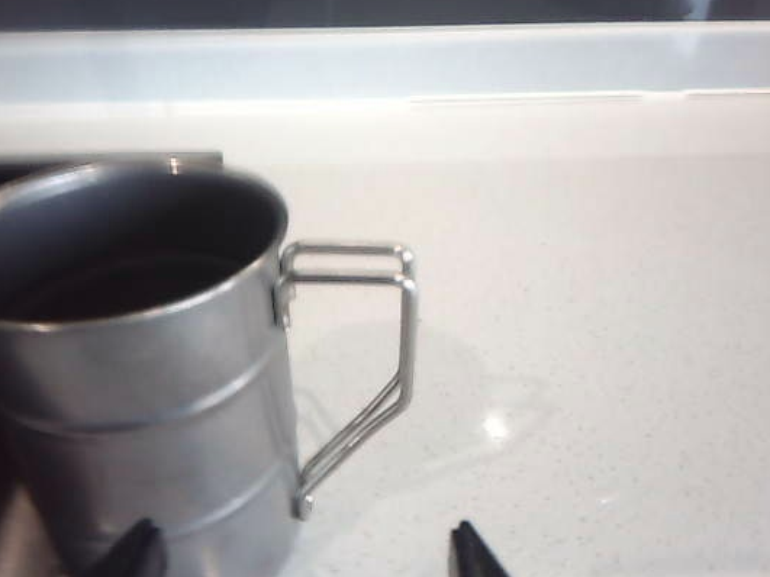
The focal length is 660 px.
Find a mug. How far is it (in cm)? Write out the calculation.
Pixel: (118, 292)
Opposite edges: (112, 163), (296, 525)
Size in pixels = √((296 - 112)² + (525 - 163)²) = 406 px
Actual size ≈ 11.5 cm
Distance from the camera = focal length × actual size / size in pixels = 660 × 11.5 / 406 = 18.7 cm
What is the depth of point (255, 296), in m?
0.14
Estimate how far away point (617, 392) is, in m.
0.26
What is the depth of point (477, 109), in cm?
53.7
